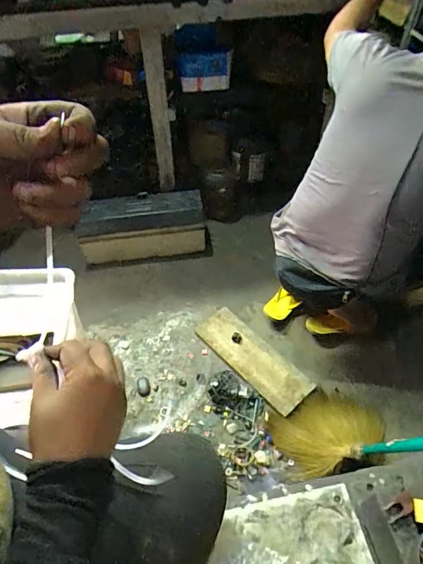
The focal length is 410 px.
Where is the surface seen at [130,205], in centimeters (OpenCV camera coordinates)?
(-30.3, -28.9, 152.4)

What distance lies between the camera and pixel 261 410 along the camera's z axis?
4.010 ft

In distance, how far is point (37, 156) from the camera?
0.798 feet

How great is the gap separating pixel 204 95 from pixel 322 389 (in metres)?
1.157

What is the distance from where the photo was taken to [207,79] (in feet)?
5.308

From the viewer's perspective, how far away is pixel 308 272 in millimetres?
1155

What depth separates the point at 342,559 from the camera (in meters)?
0.538

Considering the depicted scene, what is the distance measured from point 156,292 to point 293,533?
1.123 meters

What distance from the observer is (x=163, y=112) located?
168.0 centimetres

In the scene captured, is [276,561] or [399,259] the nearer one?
[276,561]

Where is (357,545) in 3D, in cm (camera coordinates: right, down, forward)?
(19.7, 35.6, 54.8)

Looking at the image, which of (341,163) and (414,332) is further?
(414,332)

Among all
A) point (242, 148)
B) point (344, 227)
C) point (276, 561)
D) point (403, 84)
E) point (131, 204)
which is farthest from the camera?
point (242, 148)

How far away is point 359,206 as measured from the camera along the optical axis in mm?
1011

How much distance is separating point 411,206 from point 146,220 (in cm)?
93.7

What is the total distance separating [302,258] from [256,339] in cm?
36.5

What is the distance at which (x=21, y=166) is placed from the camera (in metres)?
0.247

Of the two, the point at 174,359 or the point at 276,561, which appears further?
the point at 174,359

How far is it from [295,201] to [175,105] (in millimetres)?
777

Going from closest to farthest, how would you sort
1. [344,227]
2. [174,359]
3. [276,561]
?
1. [276,561]
2. [344,227]
3. [174,359]

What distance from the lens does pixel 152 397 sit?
50.82 inches

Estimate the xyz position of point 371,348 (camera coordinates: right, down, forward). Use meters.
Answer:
(0.530, 0.221, 1.339)

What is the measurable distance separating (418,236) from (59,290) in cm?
104.3
